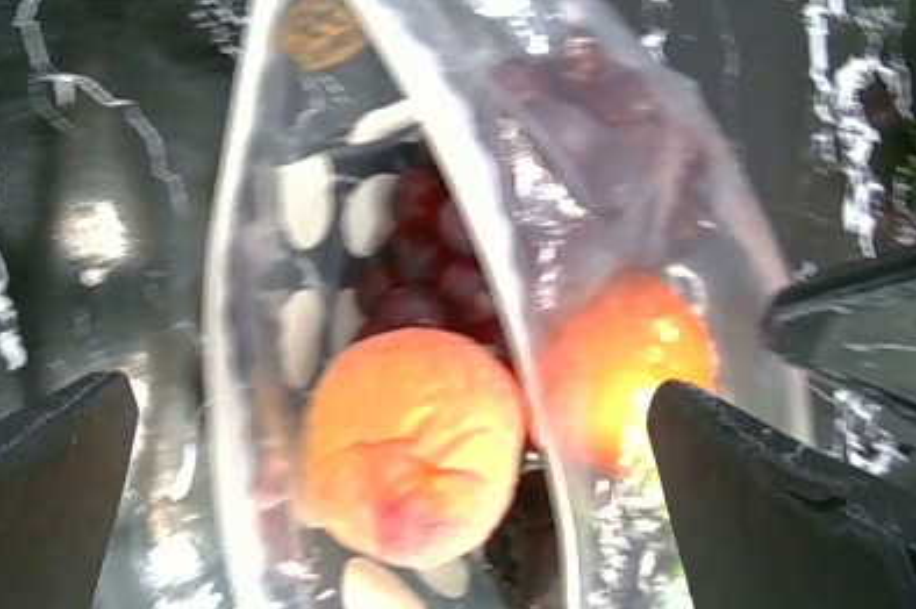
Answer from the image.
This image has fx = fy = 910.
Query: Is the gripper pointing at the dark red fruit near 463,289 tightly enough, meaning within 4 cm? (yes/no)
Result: no
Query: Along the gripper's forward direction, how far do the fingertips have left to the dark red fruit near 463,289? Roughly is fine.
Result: 10 cm
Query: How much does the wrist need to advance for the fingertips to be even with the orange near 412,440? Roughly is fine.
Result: 4 cm
